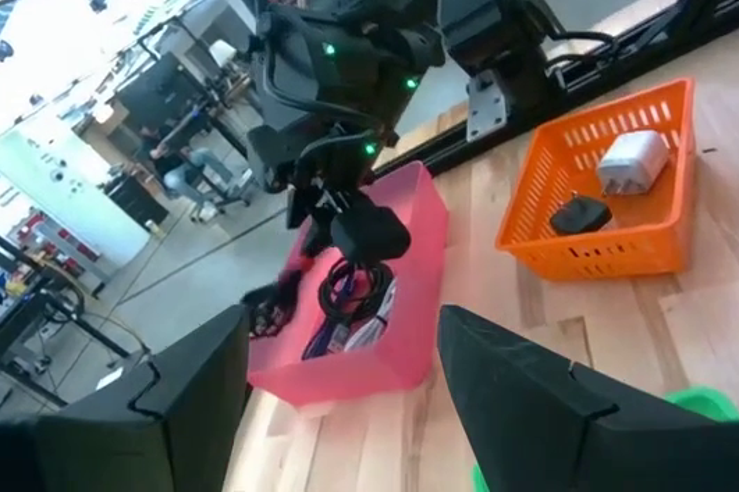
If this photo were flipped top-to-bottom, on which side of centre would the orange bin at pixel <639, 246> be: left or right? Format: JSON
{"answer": "right"}

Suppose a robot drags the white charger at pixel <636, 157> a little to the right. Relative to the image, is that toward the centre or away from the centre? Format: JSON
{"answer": "away from the centre"}

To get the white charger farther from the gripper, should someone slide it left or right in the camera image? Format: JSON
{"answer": "right"}

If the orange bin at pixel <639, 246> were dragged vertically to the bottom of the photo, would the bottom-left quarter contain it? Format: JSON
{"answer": "no"}

